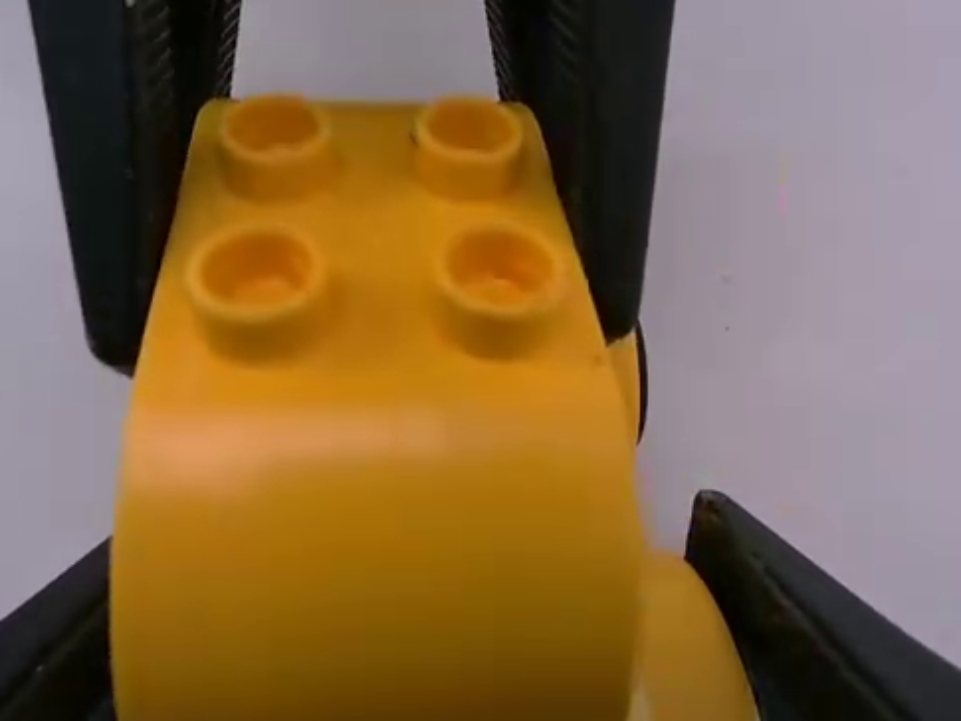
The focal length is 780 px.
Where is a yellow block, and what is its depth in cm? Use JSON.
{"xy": [379, 523], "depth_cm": 4.7}
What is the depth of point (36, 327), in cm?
13.5
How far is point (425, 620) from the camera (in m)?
0.047
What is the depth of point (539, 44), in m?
0.087
